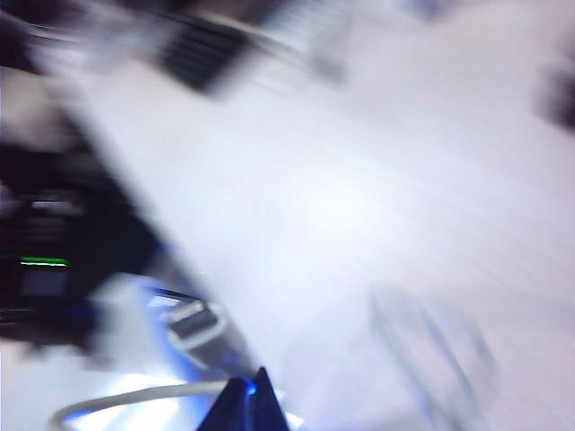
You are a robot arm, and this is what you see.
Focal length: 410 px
camera depth of pixel x=277, y=203: 48.2 centimetres.
sensor-to-pixel x=51, y=314 distance: 44.3 centimetres.
pixel x=229, y=80 vs pixel x=92, y=321 depth delta: 22.7 centimetres.
